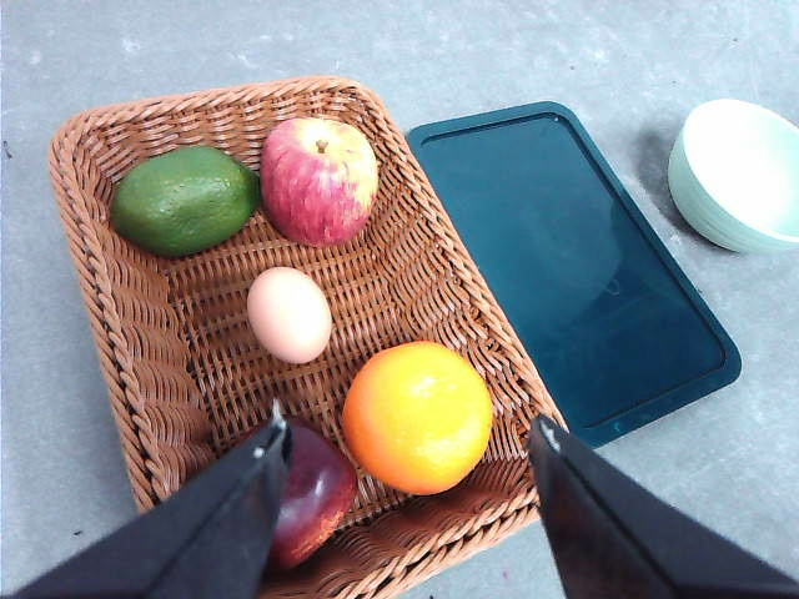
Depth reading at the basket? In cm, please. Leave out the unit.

31.6

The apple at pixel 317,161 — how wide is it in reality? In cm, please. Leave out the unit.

6.8

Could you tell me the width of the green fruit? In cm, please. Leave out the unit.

5.6

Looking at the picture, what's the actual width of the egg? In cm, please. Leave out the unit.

5.4

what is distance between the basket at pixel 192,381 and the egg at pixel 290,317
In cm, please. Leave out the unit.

6.8

